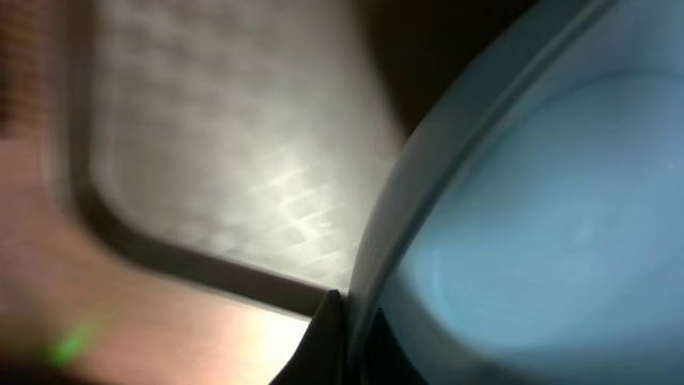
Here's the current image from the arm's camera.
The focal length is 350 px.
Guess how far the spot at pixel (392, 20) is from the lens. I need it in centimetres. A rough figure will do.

14 centimetres

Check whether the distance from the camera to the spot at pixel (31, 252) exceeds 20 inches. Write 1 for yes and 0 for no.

0

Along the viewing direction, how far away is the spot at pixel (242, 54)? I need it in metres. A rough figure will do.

0.14 metres

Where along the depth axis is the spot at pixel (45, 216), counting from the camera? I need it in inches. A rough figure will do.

7 inches

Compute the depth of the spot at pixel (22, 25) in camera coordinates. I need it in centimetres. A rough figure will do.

14 centimetres

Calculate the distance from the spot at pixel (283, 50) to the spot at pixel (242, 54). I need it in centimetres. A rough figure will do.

2 centimetres

